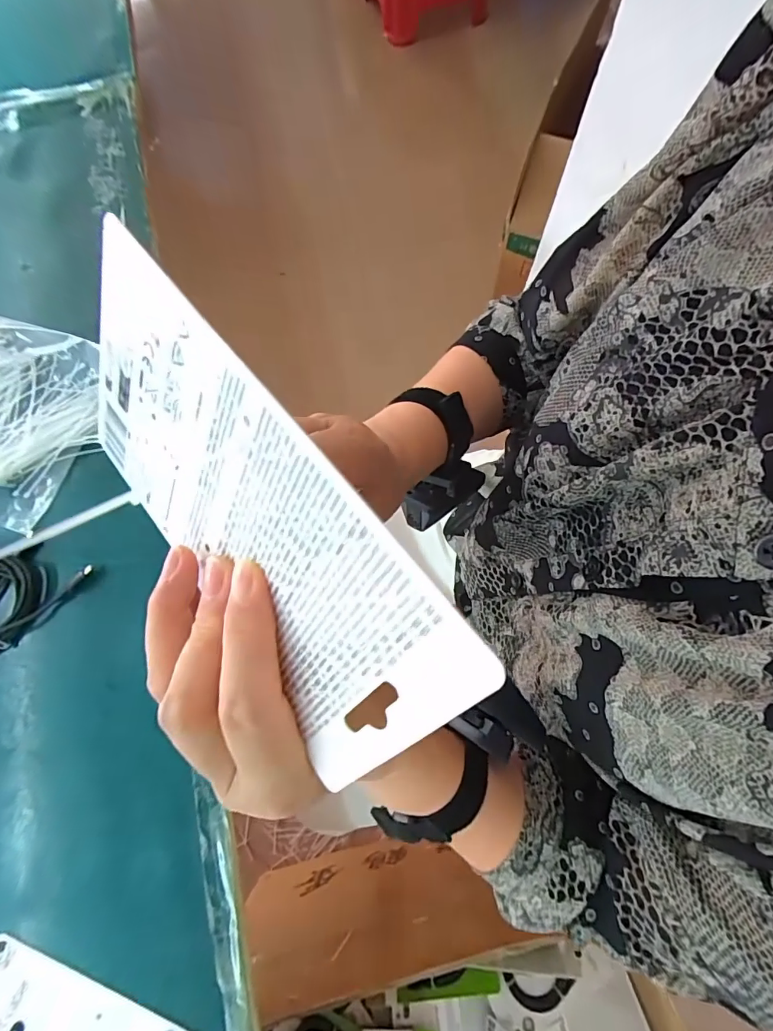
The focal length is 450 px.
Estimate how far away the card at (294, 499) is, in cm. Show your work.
Opposite edges: (102, 219), (440, 728)
Physical span ≈ 19.9 cm
Apparent span = √((440 - 102)² + (728 - 219)²) = 611 px
Depth = focal length × physical span / apparent span = 450 × 19.9 / 611 = 14.7 cm
